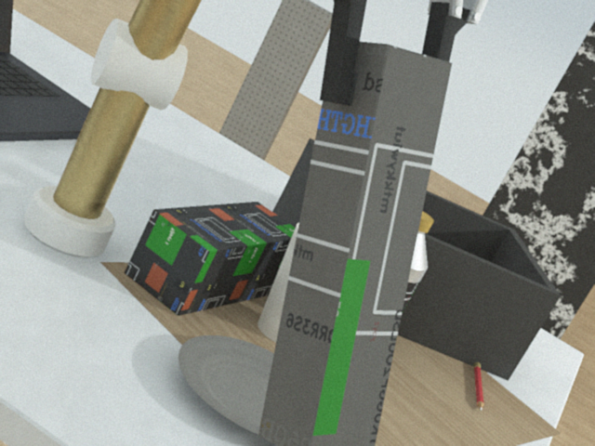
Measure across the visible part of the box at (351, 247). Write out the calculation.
Real size: about 5.7 cm
Edge pixels: (297, 237), (412, 260)
Size in pixels = sqrt((412 - 297)^2 + (260 - 237)^2) = 117 px
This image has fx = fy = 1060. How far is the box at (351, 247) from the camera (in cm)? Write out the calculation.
Distance = focal length * real size / size in pixels = 1060 * 5.7 / 117 = 51.6 cm
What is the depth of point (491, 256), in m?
1.39
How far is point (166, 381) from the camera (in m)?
0.88
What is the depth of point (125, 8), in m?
5.75
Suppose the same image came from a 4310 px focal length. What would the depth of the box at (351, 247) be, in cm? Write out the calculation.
Distance = focal length * real size / size in pixels = 4310 * 5.7 / 117 = 210.0 cm
